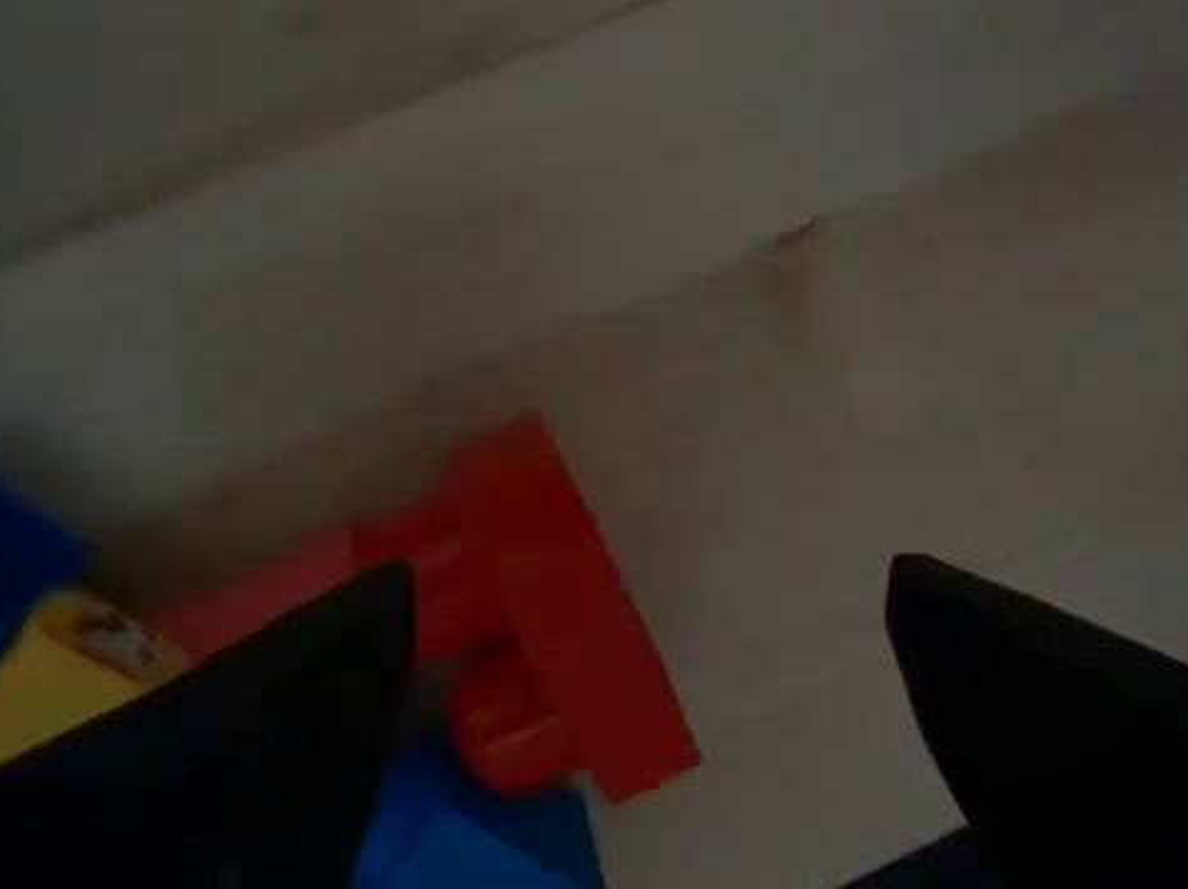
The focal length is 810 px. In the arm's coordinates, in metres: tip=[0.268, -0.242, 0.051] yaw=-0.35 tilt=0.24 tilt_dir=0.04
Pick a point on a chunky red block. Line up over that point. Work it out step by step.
Chunky red block: at (561, 700)
Going straight down, the gripper lands at: (610, 521)
Gap right in the image ≈ -0.009 m
Gap up in the image ≈ -0.030 m
Image right, in the arm's axes = (cos(yaw), sin(yaw)) = (cos(-0.35), sin(-0.35)) = (0.939, -0.343)
Image up, in the arm's axes = (-sin(yaw), cos(yaw)) = (0.343, 0.939)
Move = gap right × image right + gap up × image up = -0.009 × (0.939, -0.343) + (-0.030) × (0.343, 0.939) = (-0.019, -0.025) m
Target = tip + move = (0.268, -0.242) + (-0.019, -0.025) = (0.249, -0.267) m
Length of the move = √((-0.019)² + (-0.025)²) = 0.031 m
Lined up already (within 0.02 m)? 0.031 ≥ 0.02, so no
